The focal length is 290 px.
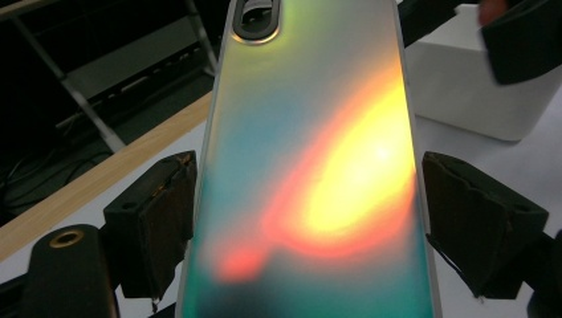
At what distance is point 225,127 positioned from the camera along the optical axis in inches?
3.64

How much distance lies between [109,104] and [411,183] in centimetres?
221.5

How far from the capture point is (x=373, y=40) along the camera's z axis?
9.8cm

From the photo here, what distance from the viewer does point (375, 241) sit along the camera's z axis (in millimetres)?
77

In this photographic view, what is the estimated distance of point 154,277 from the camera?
0.224ft

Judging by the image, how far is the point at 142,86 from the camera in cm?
200.5

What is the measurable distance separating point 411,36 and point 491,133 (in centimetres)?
18.2

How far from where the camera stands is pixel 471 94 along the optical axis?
0.28 metres

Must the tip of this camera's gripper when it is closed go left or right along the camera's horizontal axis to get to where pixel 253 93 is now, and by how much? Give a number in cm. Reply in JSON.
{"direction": "left", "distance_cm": 1.9}

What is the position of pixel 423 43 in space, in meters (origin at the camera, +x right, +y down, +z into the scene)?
(0.137, -0.113, 0.276)

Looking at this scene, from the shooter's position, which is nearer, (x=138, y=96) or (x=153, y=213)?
(x=153, y=213)

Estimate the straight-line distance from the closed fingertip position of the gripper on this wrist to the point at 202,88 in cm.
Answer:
186.7

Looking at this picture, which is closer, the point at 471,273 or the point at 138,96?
the point at 471,273

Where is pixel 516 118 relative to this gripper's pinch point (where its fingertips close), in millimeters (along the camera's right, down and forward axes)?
(210, -46, 153)

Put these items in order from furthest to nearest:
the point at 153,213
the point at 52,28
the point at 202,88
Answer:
the point at 202,88 > the point at 52,28 > the point at 153,213

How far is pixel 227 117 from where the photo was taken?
9.3 centimetres

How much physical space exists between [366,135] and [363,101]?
0.01 m

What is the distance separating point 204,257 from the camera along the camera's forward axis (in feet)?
0.26

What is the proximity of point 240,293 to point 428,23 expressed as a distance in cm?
18.4

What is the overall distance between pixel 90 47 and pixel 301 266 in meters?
1.86

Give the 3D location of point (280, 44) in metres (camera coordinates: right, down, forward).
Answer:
(0.000, -0.040, 0.100)

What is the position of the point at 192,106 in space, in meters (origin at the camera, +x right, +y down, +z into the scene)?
(-0.154, -0.092, 0.500)

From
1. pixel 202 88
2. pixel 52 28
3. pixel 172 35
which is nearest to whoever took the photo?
pixel 52 28

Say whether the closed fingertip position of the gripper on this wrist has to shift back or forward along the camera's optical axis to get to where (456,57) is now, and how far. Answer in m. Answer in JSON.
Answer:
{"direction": "forward", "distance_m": 0.151}

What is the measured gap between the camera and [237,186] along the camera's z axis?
85 mm

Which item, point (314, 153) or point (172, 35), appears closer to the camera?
point (314, 153)

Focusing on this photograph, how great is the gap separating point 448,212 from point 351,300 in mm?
35
